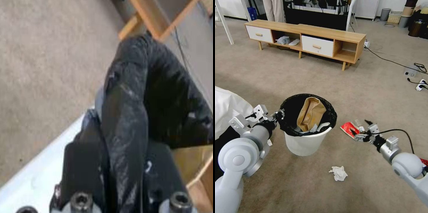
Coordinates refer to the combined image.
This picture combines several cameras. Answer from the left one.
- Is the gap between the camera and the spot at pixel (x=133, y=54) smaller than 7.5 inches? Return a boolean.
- true
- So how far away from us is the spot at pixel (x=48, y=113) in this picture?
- 33.2 inches from the camera.
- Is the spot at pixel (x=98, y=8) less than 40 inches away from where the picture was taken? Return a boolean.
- false
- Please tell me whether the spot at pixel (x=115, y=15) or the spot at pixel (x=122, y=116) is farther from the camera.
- The spot at pixel (x=115, y=15) is further away.
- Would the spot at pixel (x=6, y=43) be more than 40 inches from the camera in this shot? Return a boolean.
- false
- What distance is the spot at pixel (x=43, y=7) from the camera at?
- Close to 42.4 inches.
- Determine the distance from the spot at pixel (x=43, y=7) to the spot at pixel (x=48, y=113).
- approx 15.3 inches
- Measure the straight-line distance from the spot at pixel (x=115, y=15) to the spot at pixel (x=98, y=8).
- Close to 5.9 inches.
